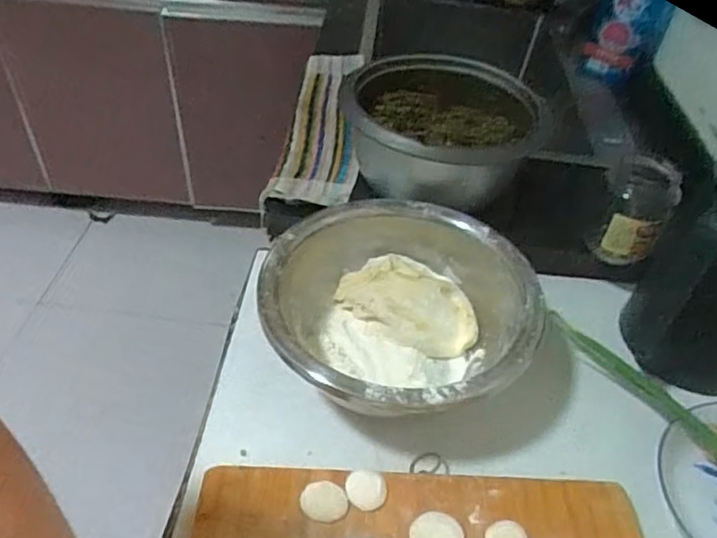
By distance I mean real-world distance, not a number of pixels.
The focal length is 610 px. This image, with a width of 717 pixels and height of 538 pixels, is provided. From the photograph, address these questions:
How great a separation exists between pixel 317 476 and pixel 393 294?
0.708 ft

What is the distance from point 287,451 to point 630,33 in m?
0.858

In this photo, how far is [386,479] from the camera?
525 millimetres

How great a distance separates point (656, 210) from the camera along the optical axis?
2.165ft

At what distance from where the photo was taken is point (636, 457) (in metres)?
0.572

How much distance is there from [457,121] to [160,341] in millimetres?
1163

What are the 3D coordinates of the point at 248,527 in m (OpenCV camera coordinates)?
(-0.090, 0.211, 0.494)

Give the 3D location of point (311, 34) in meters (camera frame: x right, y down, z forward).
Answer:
(-0.109, -0.541, 1.398)

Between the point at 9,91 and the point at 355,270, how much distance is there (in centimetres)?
139.9

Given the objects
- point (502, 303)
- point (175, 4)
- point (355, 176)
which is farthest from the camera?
point (175, 4)

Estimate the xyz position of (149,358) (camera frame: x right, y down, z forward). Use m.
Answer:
(-0.570, 0.244, 1.653)

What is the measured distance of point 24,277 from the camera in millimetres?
1845

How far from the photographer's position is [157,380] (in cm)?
164.0

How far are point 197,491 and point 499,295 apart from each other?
1.174 feet

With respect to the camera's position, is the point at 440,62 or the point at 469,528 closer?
the point at 469,528

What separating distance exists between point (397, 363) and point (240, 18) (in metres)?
1.053

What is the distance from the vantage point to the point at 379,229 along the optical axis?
2.336 ft

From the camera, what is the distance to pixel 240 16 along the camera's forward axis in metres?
1.384

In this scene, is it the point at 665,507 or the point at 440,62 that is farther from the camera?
the point at 440,62

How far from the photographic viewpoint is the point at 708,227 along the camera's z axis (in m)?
0.532

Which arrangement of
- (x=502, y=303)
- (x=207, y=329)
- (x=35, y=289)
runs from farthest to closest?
(x=35, y=289), (x=207, y=329), (x=502, y=303)

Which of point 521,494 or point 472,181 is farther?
point 472,181

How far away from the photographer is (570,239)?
717 millimetres
